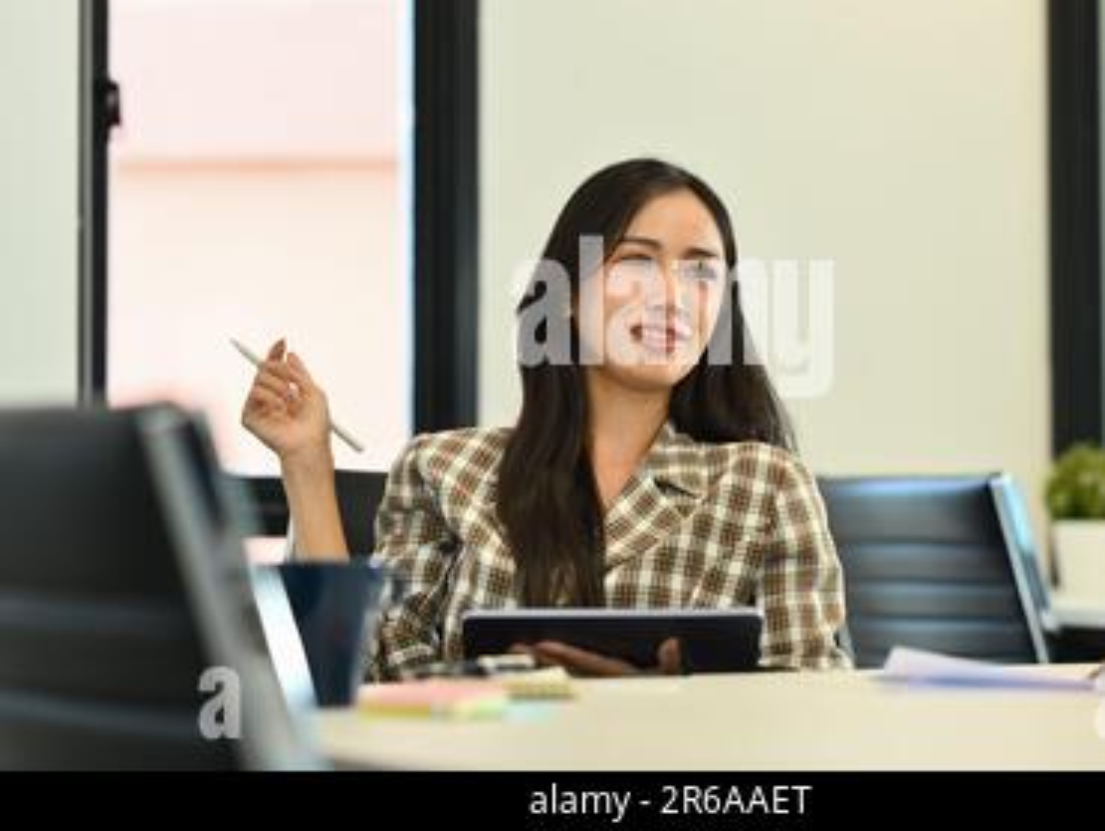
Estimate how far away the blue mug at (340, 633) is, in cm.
250.3
